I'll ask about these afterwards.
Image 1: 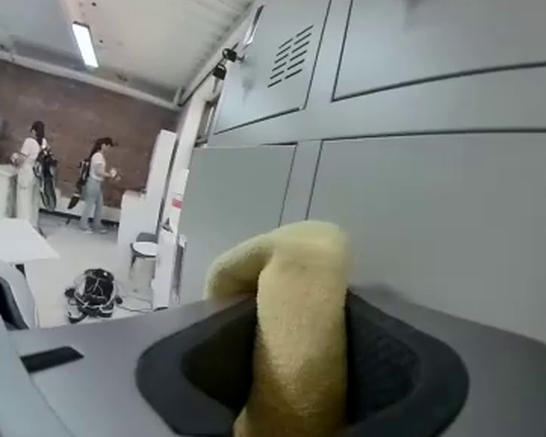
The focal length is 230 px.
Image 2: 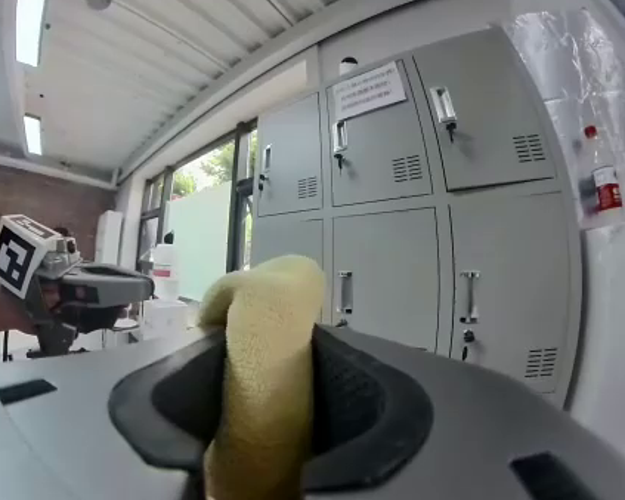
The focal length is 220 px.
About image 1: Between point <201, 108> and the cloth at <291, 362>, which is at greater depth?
point <201, 108>

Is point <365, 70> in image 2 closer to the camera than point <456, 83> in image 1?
No.

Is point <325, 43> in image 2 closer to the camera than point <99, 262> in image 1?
Yes.

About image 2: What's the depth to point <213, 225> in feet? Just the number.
7.2

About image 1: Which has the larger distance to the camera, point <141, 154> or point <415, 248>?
point <141, 154>

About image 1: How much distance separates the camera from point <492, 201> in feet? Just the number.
0.2

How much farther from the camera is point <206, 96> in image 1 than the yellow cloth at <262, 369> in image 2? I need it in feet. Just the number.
11.3

